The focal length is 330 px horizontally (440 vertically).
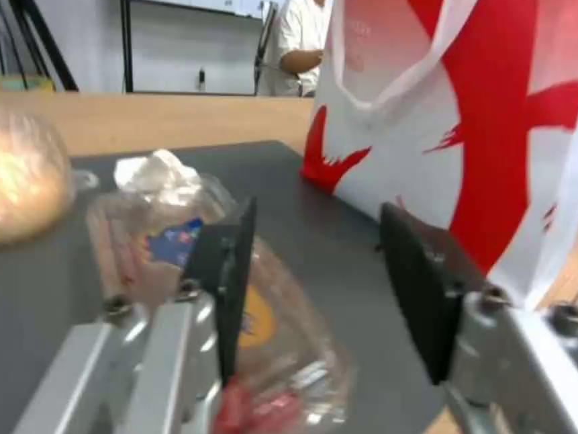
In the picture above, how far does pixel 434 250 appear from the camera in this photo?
0.093m

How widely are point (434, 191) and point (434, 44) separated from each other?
103mm

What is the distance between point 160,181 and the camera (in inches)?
11.64

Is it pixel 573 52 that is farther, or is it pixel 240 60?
pixel 240 60

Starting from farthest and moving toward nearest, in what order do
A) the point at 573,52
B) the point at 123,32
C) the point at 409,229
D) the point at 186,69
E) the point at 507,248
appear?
the point at 186,69 > the point at 123,32 > the point at 507,248 > the point at 573,52 > the point at 409,229

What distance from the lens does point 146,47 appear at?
2.629 metres

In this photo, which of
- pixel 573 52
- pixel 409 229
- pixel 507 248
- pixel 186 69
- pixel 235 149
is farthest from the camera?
pixel 186 69

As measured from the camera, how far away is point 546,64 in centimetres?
23.4

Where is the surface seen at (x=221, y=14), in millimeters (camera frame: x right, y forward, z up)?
(-594, 2881, 1334)

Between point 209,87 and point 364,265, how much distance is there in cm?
299.6

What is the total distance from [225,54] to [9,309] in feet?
10.136

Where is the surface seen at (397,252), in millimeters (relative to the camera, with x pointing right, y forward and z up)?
(37, 110, -9)

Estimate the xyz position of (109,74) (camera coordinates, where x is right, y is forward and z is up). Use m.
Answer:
(-1.396, 2.539, 0.831)

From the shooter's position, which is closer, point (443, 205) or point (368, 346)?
point (368, 346)

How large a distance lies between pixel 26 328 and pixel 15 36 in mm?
2704

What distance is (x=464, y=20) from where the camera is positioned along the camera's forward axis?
216mm

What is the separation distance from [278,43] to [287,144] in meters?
1.636

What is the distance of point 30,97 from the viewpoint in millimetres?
524

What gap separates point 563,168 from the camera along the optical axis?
25.3cm

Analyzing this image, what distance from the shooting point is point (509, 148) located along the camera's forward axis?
0.255 metres

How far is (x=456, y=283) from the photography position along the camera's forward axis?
0.083 metres

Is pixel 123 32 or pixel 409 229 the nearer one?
pixel 409 229

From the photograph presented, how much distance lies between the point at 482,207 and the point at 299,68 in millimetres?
1794
